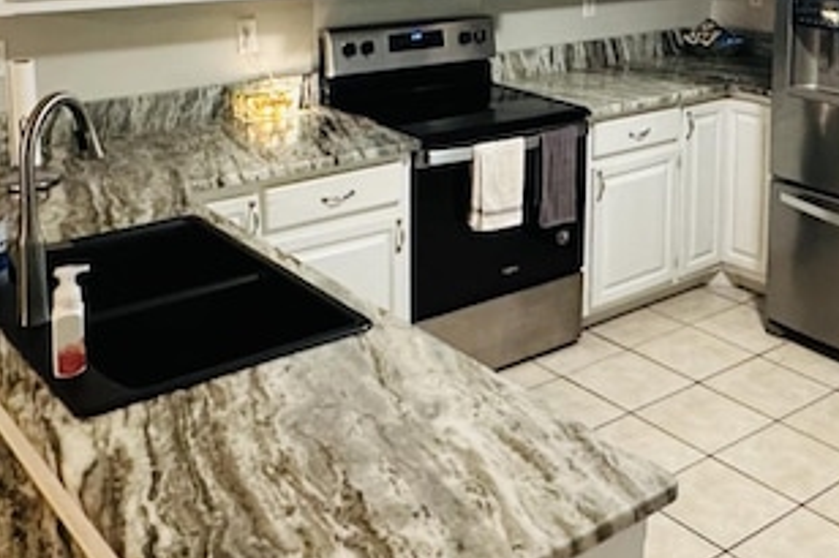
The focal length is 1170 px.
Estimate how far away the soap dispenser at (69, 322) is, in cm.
191.5
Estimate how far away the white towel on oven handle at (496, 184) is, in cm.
394.5
